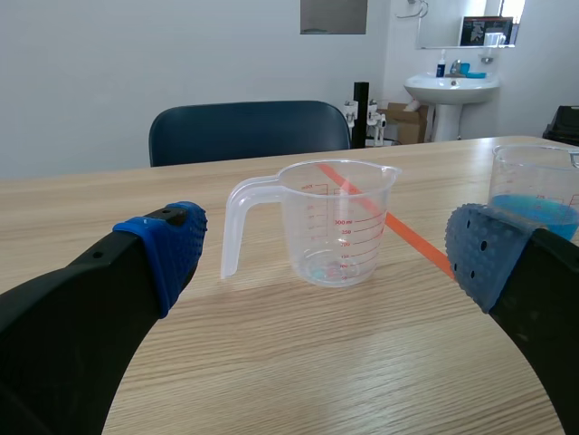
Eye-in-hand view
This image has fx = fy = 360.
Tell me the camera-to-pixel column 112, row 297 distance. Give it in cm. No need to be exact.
around 8 cm
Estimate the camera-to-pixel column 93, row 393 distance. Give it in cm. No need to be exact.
around 7 cm
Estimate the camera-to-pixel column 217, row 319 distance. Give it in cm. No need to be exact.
around 26 cm
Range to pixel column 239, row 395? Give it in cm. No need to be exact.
around 20 cm
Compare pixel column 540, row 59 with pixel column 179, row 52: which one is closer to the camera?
pixel column 179, row 52
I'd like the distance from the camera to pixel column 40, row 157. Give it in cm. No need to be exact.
around 158 cm
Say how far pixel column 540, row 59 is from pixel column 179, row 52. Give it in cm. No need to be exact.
around 227 cm
